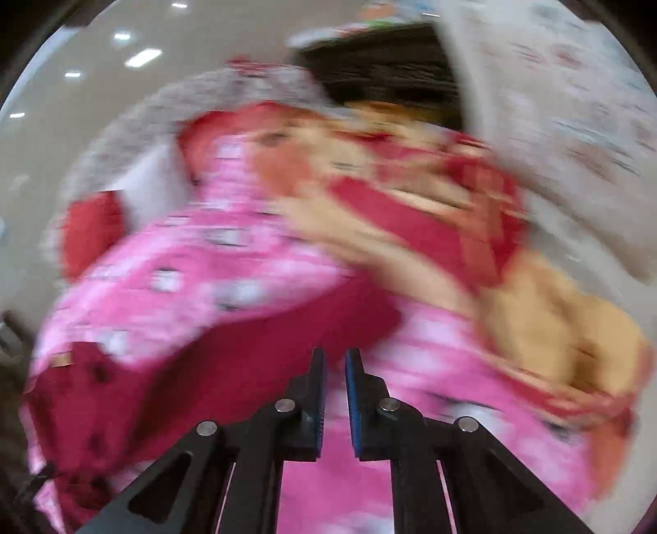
camera-to-spot at (533, 362) distance = 0.123 m
the spot at (293, 467) z distance from camera = 0.135 m
the spot at (273, 222)/the spot at (155, 273) farther from lens = The spot at (273, 222)
line length the spot at (532, 311) to the spot at (155, 273) = 0.383 m
closer to viewer the spot at (368, 274) vs the spot at (532, 311) = The spot at (532, 311)
camera depth of the spot at (346, 496) = 0.119 m
